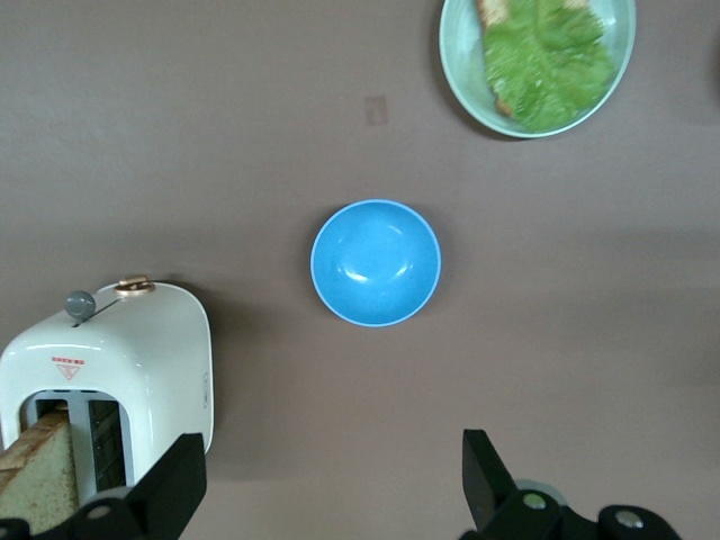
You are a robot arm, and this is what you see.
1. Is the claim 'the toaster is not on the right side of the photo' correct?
Yes.
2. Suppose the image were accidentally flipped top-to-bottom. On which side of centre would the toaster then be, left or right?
Left.
